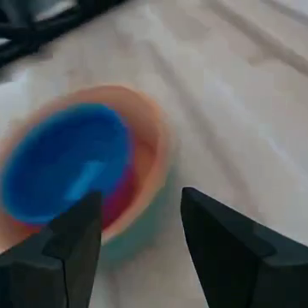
How do the spot at pixel <136, 72> and the spot at pixel <143, 110> compare, which is closer to the camera? -> The spot at pixel <143, 110>
Distance of the spot at pixel <88, 74> from the lens (m)? -> Approx. 0.406 meters
Check which of the spot at pixel <99, 130> and the spot at pixel <216, 68> is farther from the camera. -> The spot at pixel <216, 68>
Distance from camera: which is greater, the spot at pixel <271, 217> or the spot at pixel <187, 204>? -> The spot at pixel <271, 217>
